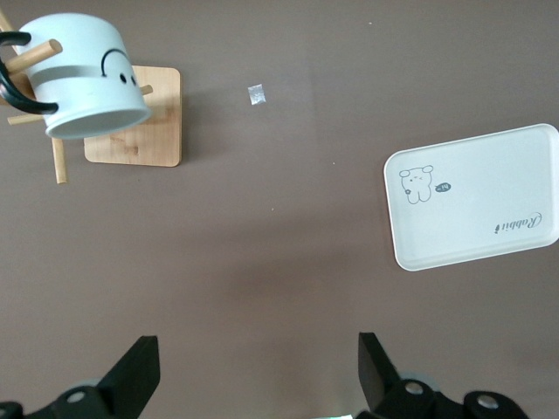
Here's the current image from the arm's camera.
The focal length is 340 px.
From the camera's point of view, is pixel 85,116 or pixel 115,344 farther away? Pixel 115,344.
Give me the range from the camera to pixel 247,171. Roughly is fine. 59 centimetres.
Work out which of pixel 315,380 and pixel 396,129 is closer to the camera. Pixel 396,129.
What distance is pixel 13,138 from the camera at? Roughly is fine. 58 centimetres.
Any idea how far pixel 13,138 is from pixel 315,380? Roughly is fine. 71 centimetres.
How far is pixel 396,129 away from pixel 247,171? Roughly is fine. 26 centimetres.
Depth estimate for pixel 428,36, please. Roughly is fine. 55 centimetres.
